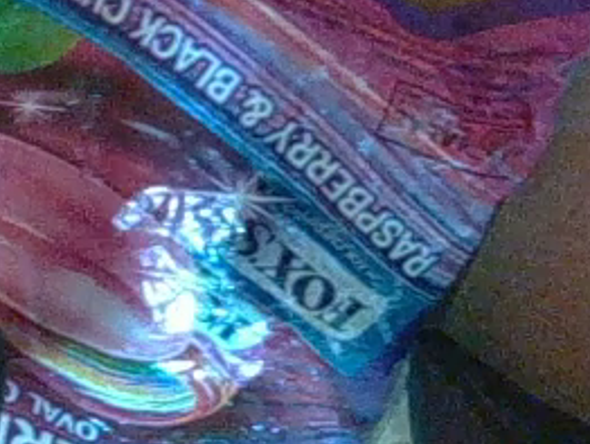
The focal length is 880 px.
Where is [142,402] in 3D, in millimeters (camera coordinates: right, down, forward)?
(-24, 29, 139)

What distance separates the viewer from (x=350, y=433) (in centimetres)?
14.2

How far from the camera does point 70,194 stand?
0.417 feet

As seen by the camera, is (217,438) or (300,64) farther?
(217,438)

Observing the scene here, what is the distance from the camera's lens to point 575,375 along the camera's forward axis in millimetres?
123

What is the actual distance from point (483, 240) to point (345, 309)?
0.02 metres

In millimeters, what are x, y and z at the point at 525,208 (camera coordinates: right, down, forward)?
(33, -2, 129)

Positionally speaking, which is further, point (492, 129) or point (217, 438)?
point (217, 438)

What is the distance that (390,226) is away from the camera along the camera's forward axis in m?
0.13

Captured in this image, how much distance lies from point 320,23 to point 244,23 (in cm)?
1.0

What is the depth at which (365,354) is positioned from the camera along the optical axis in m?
0.14

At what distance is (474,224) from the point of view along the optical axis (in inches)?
4.99

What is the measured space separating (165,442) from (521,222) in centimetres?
6.6

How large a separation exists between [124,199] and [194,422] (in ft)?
0.13

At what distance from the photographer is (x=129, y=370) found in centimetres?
13.7

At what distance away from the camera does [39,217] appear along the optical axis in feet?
0.42

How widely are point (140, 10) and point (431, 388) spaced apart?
69 mm

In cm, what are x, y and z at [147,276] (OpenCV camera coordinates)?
(-2.2, 0.8, 13.0)

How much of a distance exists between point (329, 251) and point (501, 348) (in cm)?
3.0

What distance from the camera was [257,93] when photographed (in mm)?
121
